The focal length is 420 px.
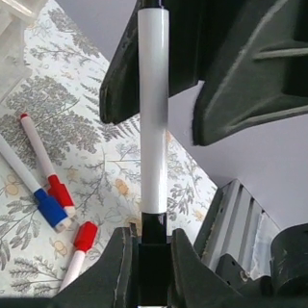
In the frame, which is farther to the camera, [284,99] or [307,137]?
[307,137]

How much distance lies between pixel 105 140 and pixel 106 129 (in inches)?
0.75

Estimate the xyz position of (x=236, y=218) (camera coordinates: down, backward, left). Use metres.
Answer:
(0.098, -0.615, -0.123)

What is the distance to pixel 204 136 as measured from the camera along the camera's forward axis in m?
0.124

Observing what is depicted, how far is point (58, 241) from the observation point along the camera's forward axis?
1.119ft

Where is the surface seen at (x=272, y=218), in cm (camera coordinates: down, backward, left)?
(11.3, -72.3, -20.8)

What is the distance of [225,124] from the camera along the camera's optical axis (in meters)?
0.136

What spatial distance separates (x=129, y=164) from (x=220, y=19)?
1.085ft

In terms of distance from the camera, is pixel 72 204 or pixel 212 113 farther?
pixel 72 204

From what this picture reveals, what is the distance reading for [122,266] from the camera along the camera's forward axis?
0.102 metres

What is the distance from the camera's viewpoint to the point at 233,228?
587 mm

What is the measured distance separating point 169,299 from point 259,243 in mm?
515

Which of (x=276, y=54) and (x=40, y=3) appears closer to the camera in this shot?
(x=276, y=54)

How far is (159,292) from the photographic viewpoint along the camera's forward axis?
0.139m

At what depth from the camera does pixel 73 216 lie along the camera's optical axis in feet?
1.221

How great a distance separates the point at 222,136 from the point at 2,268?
0.219 meters

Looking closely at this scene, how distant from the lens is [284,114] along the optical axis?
6.29 inches
